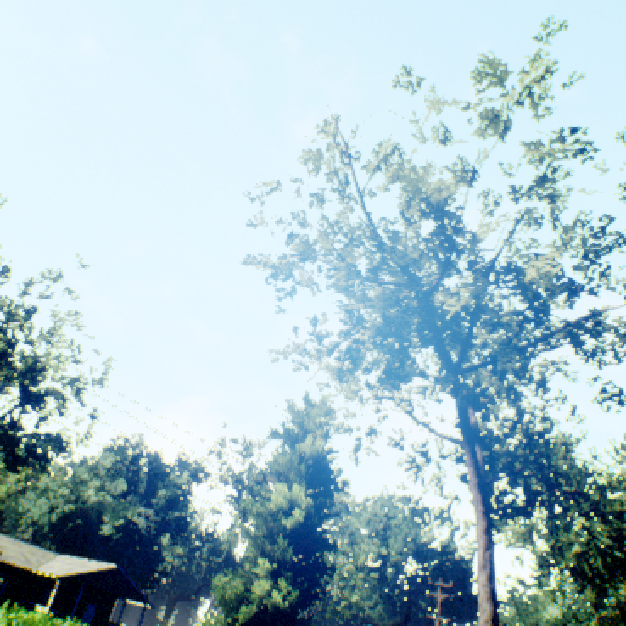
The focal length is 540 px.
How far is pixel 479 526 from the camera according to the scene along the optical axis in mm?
19382

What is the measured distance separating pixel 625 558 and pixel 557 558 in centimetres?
861

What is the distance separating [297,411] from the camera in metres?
32.0

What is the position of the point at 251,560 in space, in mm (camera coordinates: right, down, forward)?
(-3353, 12799, 28821)

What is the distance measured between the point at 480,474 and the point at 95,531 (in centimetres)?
6071

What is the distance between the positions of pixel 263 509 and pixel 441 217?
18582mm

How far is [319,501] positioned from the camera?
29732 millimetres

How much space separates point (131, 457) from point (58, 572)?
26957 mm

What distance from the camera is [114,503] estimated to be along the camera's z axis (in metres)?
69.3

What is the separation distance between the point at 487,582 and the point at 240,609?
39.8 ft

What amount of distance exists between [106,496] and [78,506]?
4.63 m

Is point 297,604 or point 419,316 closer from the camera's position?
point 419,316

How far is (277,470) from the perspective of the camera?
3120 cm

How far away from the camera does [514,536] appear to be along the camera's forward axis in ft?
157

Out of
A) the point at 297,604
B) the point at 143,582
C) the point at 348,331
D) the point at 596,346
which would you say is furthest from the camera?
the point at 143,582

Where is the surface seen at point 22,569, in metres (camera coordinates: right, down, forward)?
(-26.74, 23.29, 48.80)

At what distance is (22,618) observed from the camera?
18238 millimetres

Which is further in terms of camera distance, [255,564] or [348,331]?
[255,564]

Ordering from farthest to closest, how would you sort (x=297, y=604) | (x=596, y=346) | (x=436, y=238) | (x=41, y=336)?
(x=41, y=336) → (x=297, y=604) → (x=436, y=238) → (x=596, y=346)

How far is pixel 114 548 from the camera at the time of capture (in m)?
68.4

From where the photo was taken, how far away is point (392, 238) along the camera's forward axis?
20.8m

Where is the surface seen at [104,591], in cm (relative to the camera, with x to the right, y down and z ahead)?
(-2021, 2644, 5181)

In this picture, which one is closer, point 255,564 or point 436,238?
point 436,238
